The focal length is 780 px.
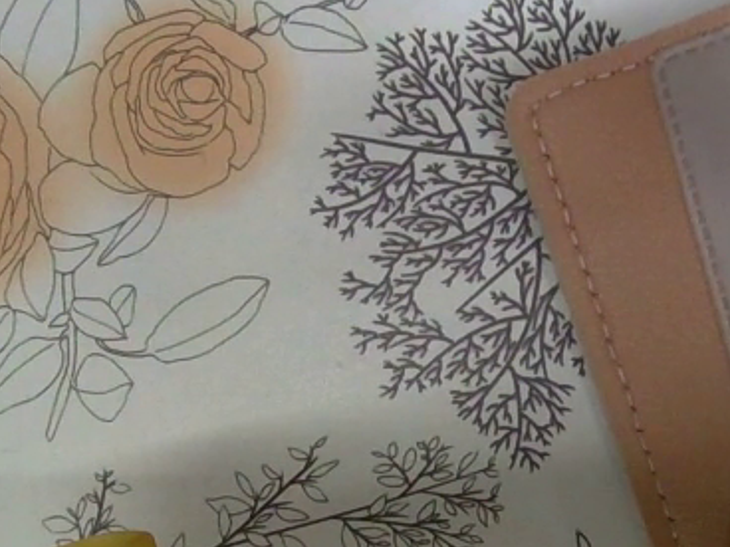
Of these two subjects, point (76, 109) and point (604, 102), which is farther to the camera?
point (76, 109)

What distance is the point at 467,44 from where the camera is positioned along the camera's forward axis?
3.95 inches

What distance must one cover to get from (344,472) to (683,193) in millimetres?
57

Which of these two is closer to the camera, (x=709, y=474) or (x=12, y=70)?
(x=709, y=474)

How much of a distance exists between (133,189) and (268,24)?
30 mm

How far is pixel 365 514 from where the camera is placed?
10.5 centimetres

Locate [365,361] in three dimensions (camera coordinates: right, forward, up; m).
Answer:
(0.000, 0.105, -0.012)

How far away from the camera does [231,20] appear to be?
0.11 metres

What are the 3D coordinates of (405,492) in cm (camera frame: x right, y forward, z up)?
(0.6, 10.3, -2.9)

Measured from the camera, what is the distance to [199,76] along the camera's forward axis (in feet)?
0.36

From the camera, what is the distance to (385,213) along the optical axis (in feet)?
0.34

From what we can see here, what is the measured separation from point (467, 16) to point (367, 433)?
0.06 meters

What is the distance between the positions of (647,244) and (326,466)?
5.2 cm

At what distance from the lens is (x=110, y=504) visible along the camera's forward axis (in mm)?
115

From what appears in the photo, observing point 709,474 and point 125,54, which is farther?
point 125,54

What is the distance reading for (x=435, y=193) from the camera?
10.2 centimetres

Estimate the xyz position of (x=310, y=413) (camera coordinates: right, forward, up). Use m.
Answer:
(-0.007, 0.107, -0.019)

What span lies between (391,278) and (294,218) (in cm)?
1.6

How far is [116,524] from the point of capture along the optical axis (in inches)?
4.51

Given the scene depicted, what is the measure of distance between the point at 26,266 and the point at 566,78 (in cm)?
8.1

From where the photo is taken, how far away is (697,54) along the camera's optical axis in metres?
0.09
